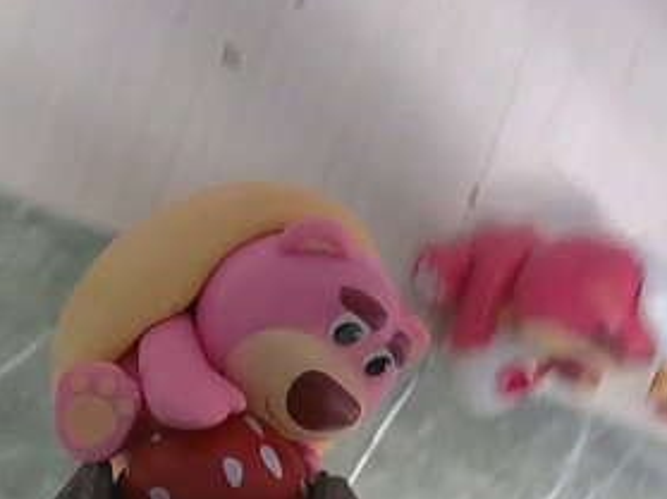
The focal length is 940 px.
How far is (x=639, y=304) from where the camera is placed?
19.9cm

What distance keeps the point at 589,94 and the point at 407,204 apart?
6.3 centimetres

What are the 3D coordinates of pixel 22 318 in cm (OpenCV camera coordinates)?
(-8.5, 1.9, 24.9)

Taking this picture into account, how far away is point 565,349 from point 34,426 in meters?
0.14

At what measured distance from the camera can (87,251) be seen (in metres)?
0.26

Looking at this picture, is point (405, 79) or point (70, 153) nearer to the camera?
point (70, 153)

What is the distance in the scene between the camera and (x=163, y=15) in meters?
0.19

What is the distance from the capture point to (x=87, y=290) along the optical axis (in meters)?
0.15

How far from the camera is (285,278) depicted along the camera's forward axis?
0.14m

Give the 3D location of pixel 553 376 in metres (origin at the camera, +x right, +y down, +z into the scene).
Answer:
(0.050, 0.029, 0.215)

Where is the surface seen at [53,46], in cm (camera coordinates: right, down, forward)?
(-5.4, -3.8, 18.2)

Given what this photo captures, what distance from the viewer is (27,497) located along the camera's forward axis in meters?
0.26

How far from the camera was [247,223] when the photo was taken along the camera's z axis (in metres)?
0.15

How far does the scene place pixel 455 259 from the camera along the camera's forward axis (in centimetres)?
22.9

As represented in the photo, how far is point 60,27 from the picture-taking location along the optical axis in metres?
0.18

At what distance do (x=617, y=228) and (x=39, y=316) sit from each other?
163 millimetres

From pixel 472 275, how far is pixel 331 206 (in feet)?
0.26

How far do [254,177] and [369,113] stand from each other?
3.3 cm

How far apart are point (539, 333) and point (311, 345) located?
8.5cm
